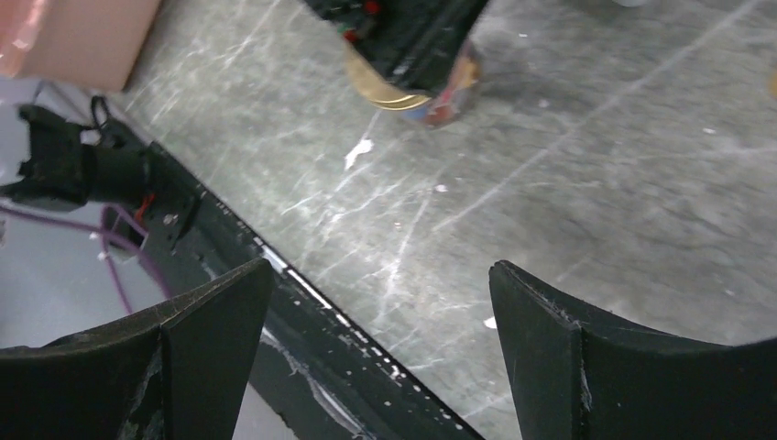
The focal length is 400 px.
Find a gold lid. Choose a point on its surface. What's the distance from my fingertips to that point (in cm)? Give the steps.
Where the fingertips would meet: pixel (380, 268), depth: about 14.9 cm
Gold lid: pixel (367, 89), depth: about 26.2 cm
Forward = object depth - fingertip depth = 26.2 - 14.9 = 11.3 cm
Right of the fingertips: about -1.3 cm
Down from the fingertips: about -10.3 cm
Distance = sqrt(forward^2 + right^2 + down^2) = sqrt(11.3^2 + (-1.3)^2 + (-10.3)^2) = 15.3 cm
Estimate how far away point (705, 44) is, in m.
0.240
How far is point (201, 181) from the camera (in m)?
0.428
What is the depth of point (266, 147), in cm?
39.0
